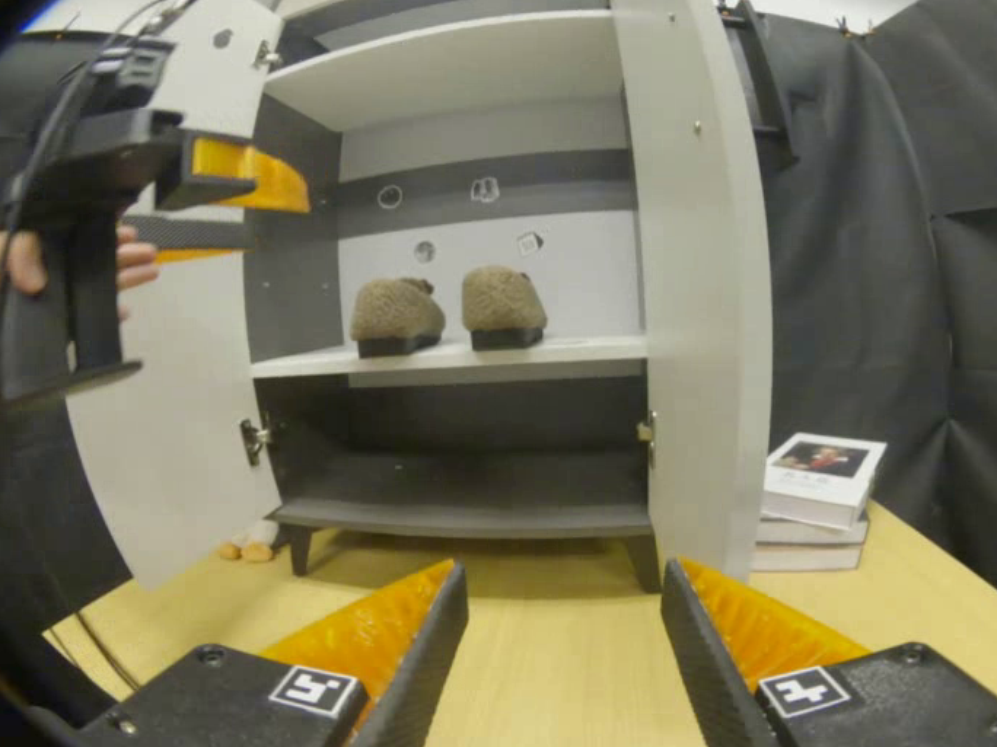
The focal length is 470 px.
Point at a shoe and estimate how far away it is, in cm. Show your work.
Location: (503, 312)
Edge pixels: (464, 309), (541, 304)
Size in pixels = sqrt((541 - 464)^2 + (309 - 304)^2) = 77 px
Real size ≈ 7.3 cm
Depth = focal length * real size / size in pixels = 470 * 7.3 / 77 = 44.6 cm
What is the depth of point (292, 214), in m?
0.557
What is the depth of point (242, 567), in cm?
50.7
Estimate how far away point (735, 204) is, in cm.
17.0
